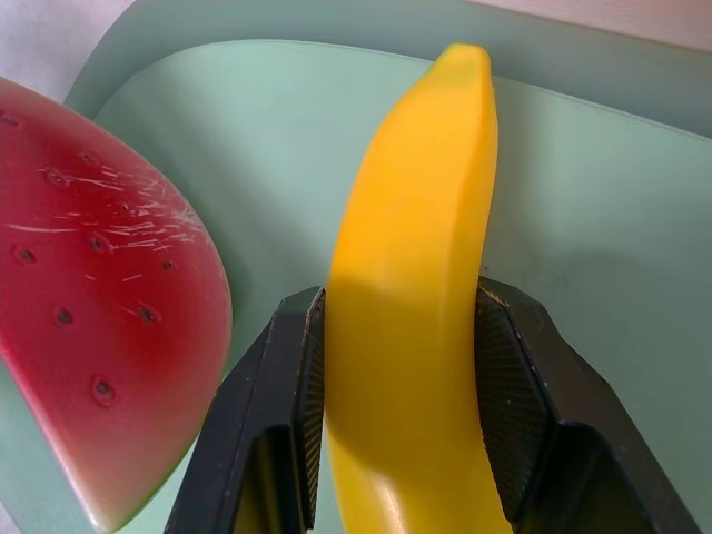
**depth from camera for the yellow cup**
No yellow cup in view, so I can't say.

**Kindly provide the distance between the surface at (228, 339) and the banana near (416, 290).**
6 centimeters

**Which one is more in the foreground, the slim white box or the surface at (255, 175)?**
I can't tell, because I don't see any slim white box.

